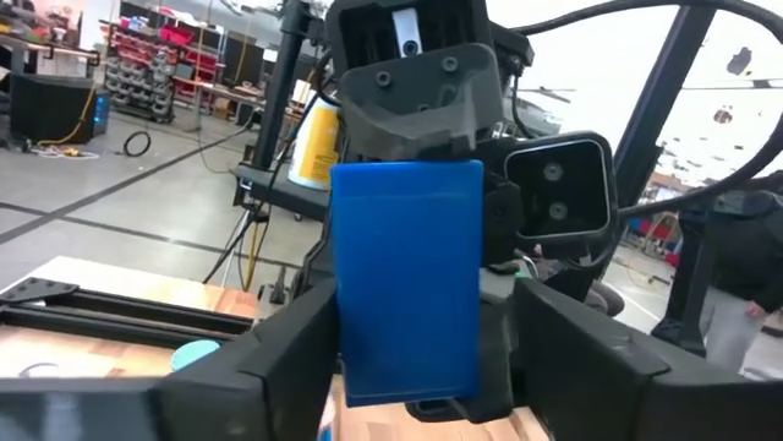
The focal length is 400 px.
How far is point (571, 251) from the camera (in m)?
0.178
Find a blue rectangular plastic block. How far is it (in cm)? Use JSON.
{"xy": [406, 203], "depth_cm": 9.4}
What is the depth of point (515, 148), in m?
0.174
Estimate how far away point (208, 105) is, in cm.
456.8
